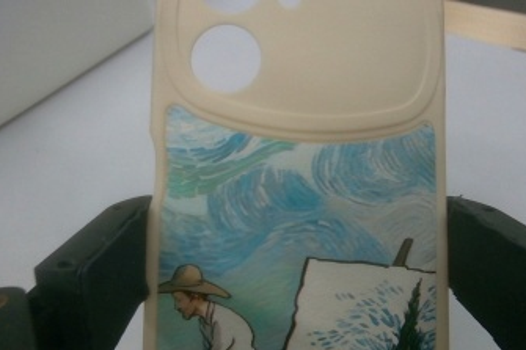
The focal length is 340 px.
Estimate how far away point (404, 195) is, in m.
0.08
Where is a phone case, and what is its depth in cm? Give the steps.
Position in the image: (297, 270)
Edge pixels: (156, 188), (443, 188)
Apparent size = 443 − 156 = 287 px
Real size ≈ 6.6 cm
Distance = focal length × real size ÷ apparent size = 340 × 6.6 ÷ 287 = 7.8 cm
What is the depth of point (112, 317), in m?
0.07
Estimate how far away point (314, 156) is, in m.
0.07
